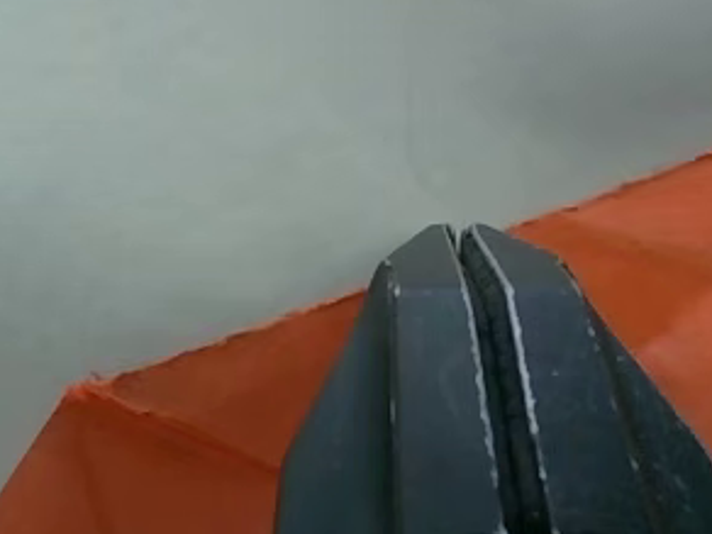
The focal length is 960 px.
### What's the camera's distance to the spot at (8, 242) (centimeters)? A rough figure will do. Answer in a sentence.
The spot at (8, 242) lies at roughly 12 cm from the camera.

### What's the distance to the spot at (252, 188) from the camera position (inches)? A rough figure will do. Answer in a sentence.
Measured from the camera, the spot at (252, 188) is 5 in away.

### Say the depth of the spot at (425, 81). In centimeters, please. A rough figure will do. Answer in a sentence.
The spot at (425, 81) is at a depth of 14 cm.

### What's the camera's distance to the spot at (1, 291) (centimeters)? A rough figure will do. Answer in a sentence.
The camera is separated from the spot at (1, 291) by 11 cm.

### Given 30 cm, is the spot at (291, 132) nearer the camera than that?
yes

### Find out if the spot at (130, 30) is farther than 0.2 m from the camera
no

